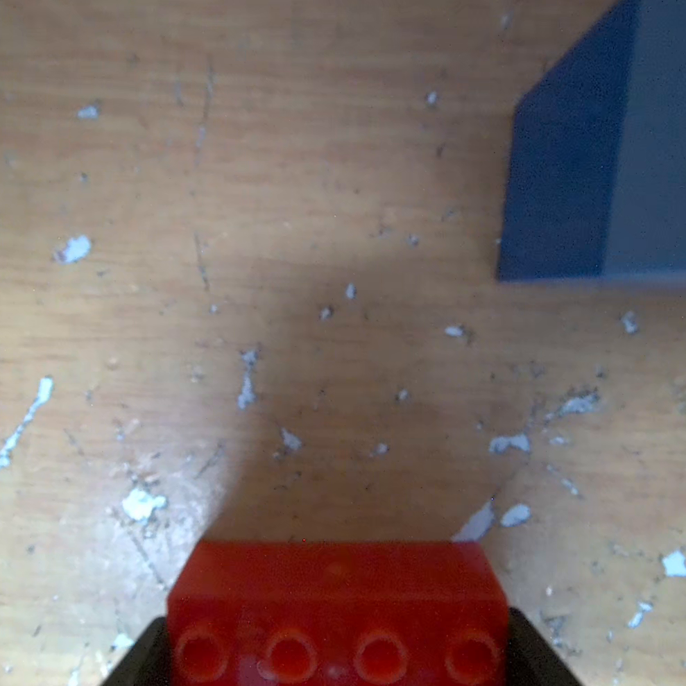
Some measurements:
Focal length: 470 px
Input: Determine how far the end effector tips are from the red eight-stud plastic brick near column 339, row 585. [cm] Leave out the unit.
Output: 1.9
